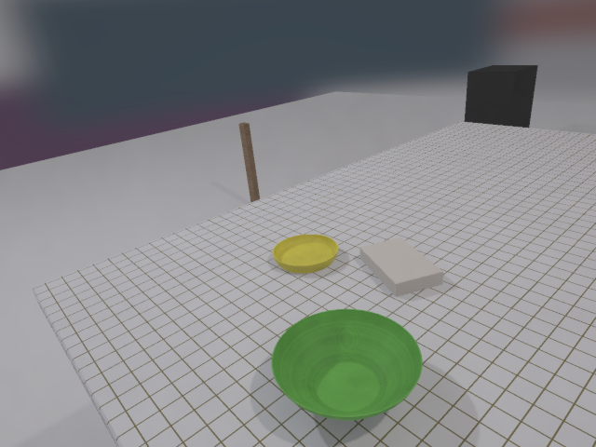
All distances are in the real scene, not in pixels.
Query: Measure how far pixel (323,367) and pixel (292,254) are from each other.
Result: 9.1 inches
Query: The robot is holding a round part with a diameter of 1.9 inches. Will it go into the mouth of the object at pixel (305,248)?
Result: yep
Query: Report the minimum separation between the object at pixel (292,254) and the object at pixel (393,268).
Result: 1.2 inches
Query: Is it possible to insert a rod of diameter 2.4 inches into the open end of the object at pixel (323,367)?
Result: yep
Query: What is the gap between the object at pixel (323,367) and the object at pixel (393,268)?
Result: 3.5 inches
